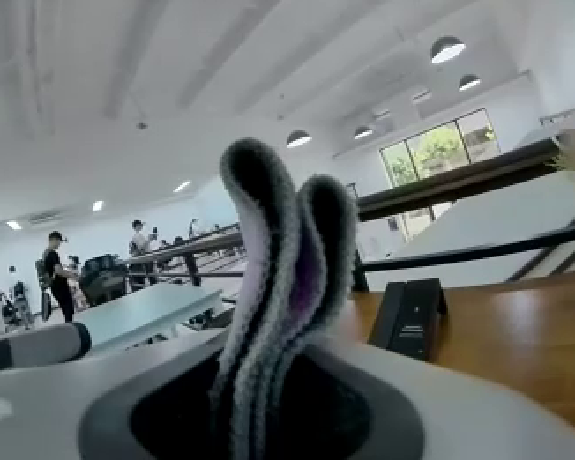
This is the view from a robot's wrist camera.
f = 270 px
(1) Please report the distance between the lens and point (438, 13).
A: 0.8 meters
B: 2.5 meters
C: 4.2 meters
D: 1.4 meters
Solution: C
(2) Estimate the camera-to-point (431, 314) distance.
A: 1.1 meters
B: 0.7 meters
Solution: B
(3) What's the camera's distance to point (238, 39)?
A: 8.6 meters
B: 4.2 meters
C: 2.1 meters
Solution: B
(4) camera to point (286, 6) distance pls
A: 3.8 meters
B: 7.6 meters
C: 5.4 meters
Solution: A
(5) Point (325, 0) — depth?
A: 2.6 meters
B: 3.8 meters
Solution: B
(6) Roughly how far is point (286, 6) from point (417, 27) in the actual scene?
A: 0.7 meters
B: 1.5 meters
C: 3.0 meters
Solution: C
